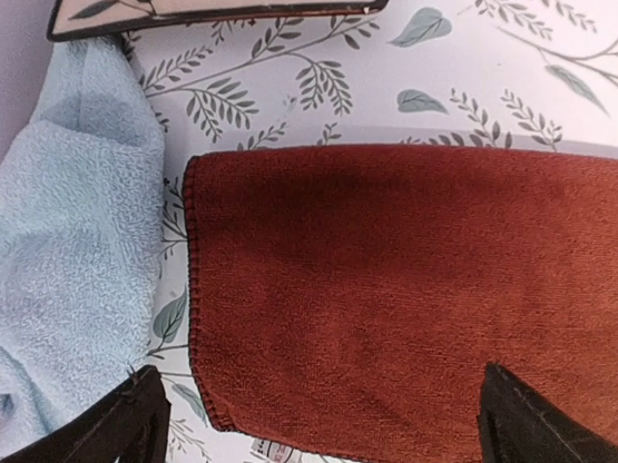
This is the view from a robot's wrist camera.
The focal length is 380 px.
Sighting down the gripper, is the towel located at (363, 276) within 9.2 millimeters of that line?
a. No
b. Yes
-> a
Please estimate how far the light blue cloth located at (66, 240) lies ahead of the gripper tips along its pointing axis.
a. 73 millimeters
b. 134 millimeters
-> a
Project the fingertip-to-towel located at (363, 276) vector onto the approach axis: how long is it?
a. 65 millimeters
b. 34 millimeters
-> a
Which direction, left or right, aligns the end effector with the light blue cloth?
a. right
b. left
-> b
